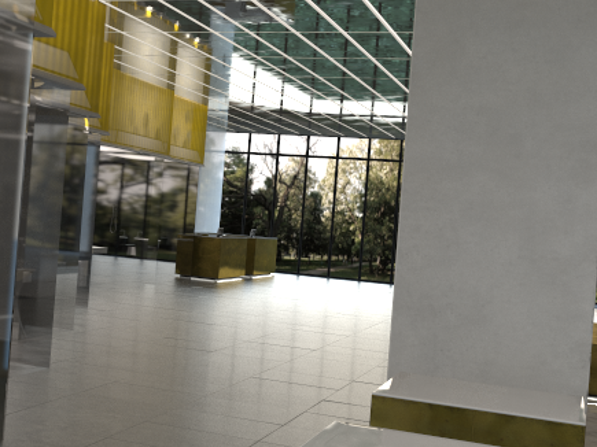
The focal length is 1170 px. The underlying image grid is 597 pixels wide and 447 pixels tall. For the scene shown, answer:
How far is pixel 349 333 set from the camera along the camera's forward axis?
26428 millimetres

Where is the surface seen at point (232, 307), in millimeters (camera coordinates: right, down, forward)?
(-1606, 2101, 30260)

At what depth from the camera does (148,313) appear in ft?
85.9

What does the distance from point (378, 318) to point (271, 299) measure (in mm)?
4085

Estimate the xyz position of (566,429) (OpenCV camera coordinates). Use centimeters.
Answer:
(161, 132, 854)

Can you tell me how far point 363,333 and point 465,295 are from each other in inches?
597

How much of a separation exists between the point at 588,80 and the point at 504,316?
2184 mm

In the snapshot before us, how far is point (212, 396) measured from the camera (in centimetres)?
1526

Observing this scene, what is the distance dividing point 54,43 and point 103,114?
10.9 meters

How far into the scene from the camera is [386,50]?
25.6m

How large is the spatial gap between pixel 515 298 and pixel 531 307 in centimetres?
15

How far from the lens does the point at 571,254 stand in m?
11.6

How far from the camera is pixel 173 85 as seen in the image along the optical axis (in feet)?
113

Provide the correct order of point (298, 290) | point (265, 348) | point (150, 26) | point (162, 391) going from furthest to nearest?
point (298, 290) > point (150, 26) > point (265, 348) > point (162, 391)

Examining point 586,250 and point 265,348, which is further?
point 265,348

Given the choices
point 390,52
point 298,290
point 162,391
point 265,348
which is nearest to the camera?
point 162,391

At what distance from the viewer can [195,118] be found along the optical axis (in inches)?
1558

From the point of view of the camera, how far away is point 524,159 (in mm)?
11638

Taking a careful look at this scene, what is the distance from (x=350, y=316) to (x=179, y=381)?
15.6 metres

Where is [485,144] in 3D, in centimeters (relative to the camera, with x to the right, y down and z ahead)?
(159, -72, 1170)

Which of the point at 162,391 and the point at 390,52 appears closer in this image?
the point at 162,391

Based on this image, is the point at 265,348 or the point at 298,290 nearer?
the point at 265,348

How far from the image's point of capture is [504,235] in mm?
11661
